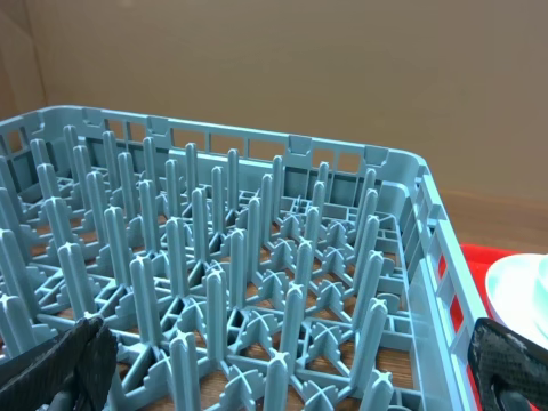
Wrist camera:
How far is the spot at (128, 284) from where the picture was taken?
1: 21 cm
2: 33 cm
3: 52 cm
2

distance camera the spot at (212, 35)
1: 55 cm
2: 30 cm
1

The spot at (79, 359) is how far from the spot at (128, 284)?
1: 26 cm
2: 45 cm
1

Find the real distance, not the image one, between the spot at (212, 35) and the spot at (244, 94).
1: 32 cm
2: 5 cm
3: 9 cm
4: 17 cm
3

